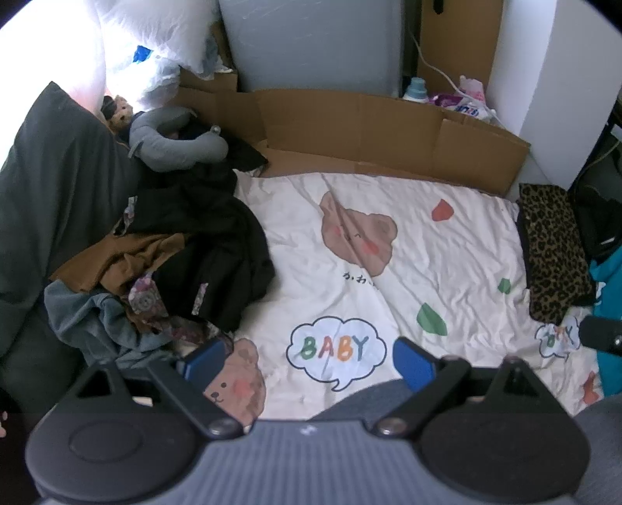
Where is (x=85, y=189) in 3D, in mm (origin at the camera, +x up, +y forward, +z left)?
(190, 525, 522)

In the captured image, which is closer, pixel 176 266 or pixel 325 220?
pixel 176 266

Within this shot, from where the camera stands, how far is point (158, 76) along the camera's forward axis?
62.6cm

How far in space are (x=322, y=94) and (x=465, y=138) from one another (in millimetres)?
394

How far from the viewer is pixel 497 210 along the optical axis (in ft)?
2.220

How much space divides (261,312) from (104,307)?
12.73 inches

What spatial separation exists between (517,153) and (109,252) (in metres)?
0.981

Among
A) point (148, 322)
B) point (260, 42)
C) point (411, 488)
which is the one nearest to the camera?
point (411, 488)

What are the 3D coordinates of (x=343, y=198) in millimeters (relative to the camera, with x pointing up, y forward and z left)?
(189, 750, -91)

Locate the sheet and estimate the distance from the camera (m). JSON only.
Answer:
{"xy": [389, 241], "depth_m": 0.673}

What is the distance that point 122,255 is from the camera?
0.516 metres

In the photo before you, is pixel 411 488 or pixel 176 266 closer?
pixel 411 488

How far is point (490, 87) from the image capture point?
69.0cm

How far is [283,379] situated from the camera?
0.529 metres

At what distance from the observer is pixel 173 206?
0.596 metres

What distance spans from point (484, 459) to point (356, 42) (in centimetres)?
80.7

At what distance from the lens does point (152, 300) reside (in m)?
0.455

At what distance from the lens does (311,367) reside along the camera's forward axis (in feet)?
1.761

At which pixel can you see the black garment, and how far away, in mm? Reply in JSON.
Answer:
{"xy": [229, 249], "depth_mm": 606}
